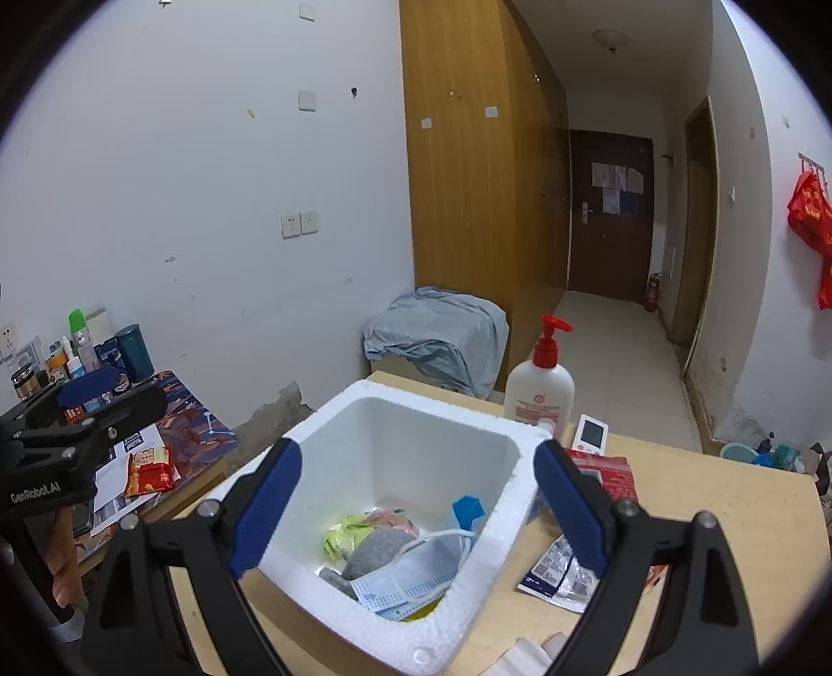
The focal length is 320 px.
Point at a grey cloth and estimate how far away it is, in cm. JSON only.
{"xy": [455, 336], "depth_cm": 134.0}
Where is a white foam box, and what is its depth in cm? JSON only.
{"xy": [379, 446], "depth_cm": 28.3}
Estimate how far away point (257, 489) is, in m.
0.080
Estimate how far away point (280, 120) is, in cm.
85.7
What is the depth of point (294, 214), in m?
1.056
